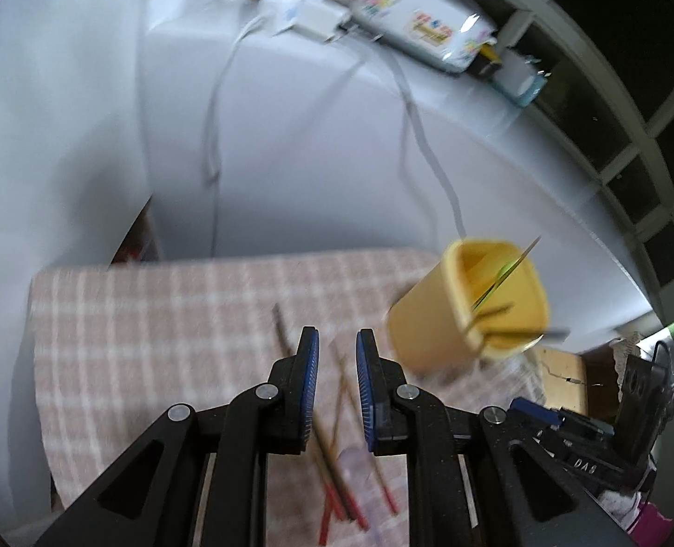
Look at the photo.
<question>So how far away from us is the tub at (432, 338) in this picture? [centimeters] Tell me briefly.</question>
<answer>Roughly 25.3 cm from the viewpoint.</answer>
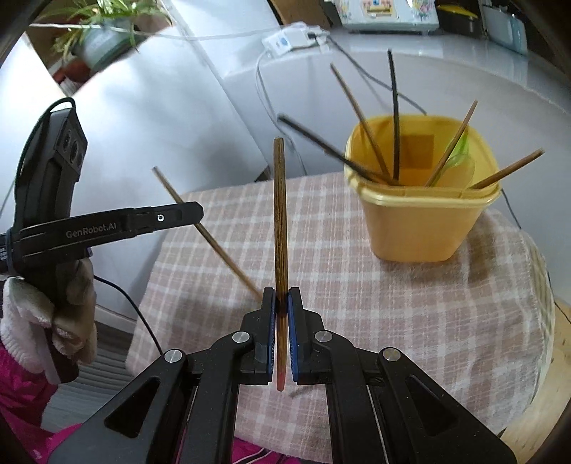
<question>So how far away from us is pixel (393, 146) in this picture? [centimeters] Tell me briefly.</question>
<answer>Roughly 20.6 cm from the viewpoint.</answer>
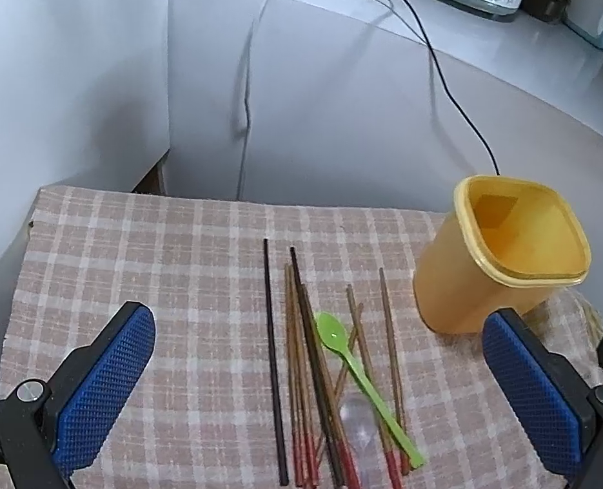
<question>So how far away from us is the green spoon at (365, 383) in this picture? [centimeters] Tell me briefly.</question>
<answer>Roughly 34.1 cm from the viewpoint.</answer>
